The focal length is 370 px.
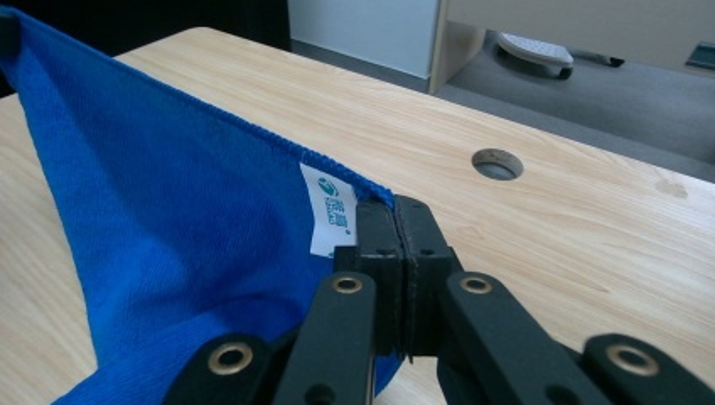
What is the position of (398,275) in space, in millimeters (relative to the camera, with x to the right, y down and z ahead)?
(9, 16, 79)

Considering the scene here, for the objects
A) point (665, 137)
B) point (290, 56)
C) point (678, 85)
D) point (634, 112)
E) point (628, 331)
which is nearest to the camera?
point (628, 331)

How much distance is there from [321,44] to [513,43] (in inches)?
36.11

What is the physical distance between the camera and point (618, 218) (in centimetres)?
30.9

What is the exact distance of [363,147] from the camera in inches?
14.93

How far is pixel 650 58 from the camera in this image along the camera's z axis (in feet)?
3.70

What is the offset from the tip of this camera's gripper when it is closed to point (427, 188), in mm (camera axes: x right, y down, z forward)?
(56, -19, 223)

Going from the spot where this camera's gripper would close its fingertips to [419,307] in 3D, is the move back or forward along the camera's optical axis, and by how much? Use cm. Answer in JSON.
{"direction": "back", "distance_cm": 3.4}

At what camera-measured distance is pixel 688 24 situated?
3.389ft

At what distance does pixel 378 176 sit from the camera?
0.35 metres

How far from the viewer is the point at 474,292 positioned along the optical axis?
0.221 ft

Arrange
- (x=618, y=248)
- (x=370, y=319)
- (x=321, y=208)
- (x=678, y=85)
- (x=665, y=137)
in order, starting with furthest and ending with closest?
1. (x=678, y=85)
2. (x=665, y=137)
3. (x=618, y=248)
4. (x=321, y=208)
5. (x=370, y=319)

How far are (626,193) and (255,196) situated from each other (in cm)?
33.0

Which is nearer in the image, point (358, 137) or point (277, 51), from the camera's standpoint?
point (358, 137)

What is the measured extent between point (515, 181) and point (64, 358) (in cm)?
36.9

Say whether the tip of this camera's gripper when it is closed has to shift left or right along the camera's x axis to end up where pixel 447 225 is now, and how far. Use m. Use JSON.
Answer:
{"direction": "right", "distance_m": 0.066}

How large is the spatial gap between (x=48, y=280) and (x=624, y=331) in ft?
1.32

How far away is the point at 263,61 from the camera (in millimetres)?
523

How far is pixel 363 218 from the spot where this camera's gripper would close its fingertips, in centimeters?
1.7

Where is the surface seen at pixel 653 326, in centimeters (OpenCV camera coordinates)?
(19.6, 8.2, 24.1)

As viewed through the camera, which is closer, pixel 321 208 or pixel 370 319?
pixel 370 319

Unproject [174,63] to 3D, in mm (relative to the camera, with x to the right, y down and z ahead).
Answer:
(-260, -198, 520)

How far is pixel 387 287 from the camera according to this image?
79 millimetres

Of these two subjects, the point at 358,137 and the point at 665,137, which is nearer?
the point at 358,137

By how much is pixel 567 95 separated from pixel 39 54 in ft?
5.88

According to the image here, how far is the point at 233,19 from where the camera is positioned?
1.28 metres

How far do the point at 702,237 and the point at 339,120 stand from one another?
13.53 inches
